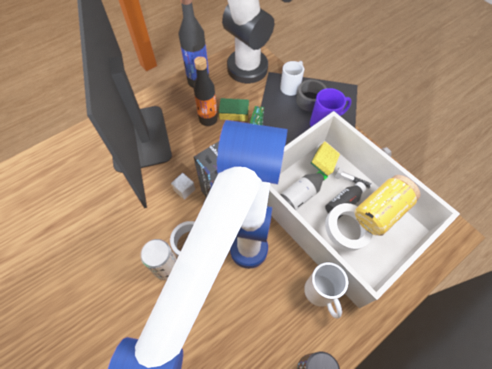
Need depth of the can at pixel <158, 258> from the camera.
734 mm.

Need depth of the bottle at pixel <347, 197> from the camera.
886 mm.

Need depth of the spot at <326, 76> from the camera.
2187 mm.

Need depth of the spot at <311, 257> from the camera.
856 mm.

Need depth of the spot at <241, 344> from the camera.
767 mm.

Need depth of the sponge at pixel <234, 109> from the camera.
1047 mm.

